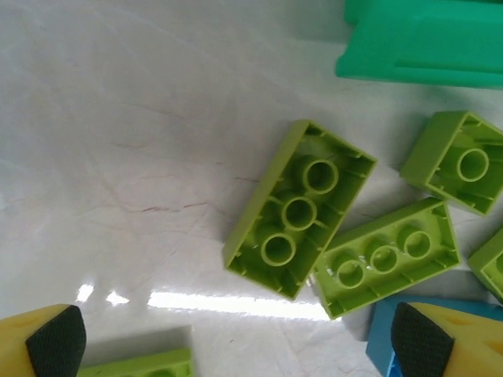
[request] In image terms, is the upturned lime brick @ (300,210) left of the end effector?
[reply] no
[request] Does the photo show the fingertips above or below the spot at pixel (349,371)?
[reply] above
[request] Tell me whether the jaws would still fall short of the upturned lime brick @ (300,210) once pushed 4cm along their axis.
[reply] yes
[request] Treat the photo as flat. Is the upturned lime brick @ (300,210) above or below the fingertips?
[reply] above
